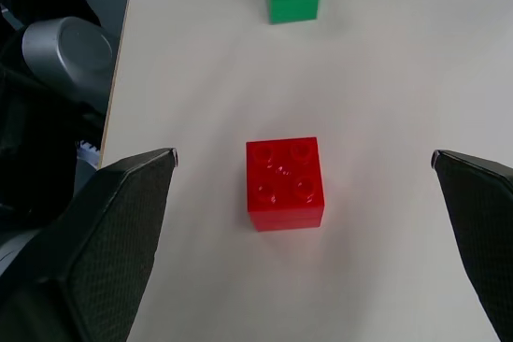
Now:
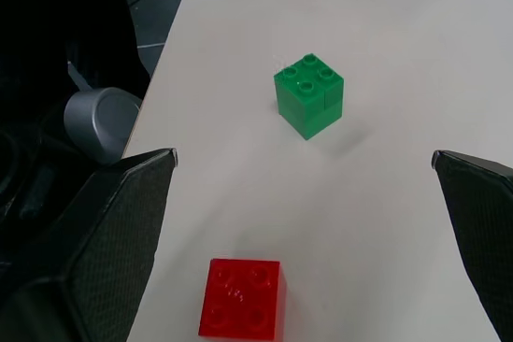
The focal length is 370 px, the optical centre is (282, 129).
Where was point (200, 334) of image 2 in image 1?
[249, 210]
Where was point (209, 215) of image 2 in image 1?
[222, 116]
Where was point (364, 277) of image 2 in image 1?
[391, 153]
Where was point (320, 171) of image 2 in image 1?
[329, 64]
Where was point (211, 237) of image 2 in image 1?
[229, 136]
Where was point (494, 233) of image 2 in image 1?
on the gripper
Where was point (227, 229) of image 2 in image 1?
[244, 127]
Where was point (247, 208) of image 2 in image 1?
[260, 106]
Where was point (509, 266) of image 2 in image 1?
on the gripper
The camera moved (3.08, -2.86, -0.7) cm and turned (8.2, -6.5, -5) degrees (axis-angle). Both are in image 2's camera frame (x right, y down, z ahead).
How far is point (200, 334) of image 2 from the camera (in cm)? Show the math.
Match in image 1: (249, 210)
Lens distortion: small
Without the rotation = (249, 210) rotated by (-8.2, 6.5, 5) degrees = (281, 266)
Shift in x = 281 - 200 = 81 px
Pixels from centre = 281 - 282 = -1 px
Depth = (focal length * move right - pixels from centre * move ahead) / shift = (370 * 3.08 - (-1) * (-0.7)) / 81 = (1139.6 - 0.7) / 81 = 1138.9 / 81 = 14.1 cm
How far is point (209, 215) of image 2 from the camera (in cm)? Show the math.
Match in image 1: (222, 116)
Lens distortion: small
Without the rotation = (222, 116) rotated by (-8.2, 6.5, 5) degrees = (263, 166)
Shift in x = 263 - 209 = 54 px
Pixels from centre = 263 - 282 = -19 px
Depth = (focal length * move right - pixels from centre * move ahead) / shift = (370 * 3.08 - (-19) * (-0.7)) / 54 = (1139.6 - 13.3) / 54 = 1126.3 / 54 = 20.9 cm
